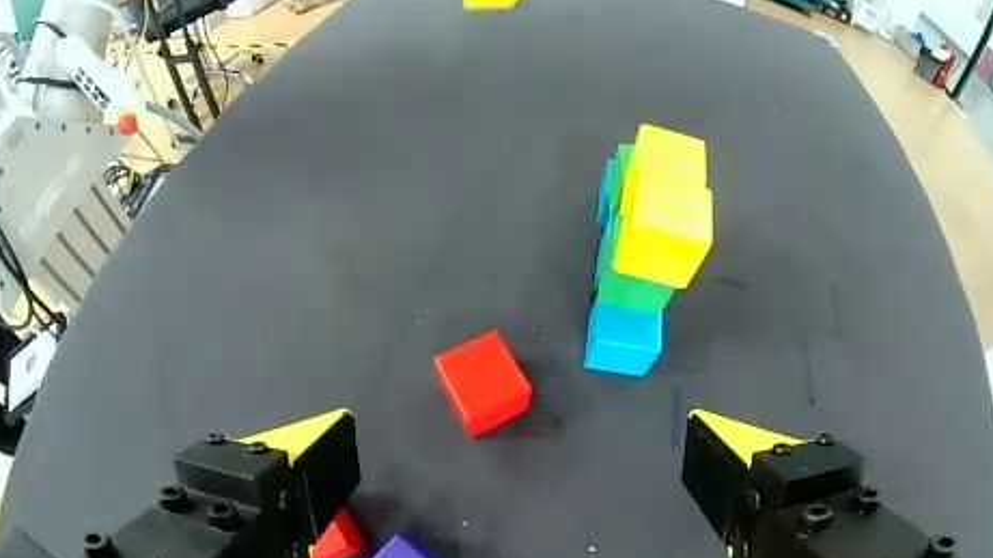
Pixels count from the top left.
**Question:** Suppose the frame were flipped horizontally; would the yellow cube at (668, 225) then be rightward of the red cube at (487, 391)?
**Answer:** no

**Question:** Which of the yellow cube at (668, 225) or the red cube at (487, 391) has the larger y coordinate if y increases upward in the image?
**Answer:** the yellow cube

**Question:** A box must be placed so both the red cube at (487, 391) and the yellow cube at (668, 225) are to its right in the image. Which one should it sit just beside, the yellow cube at (668, 225) or the red cube at (487, 391)?
**Answer:** the red cube

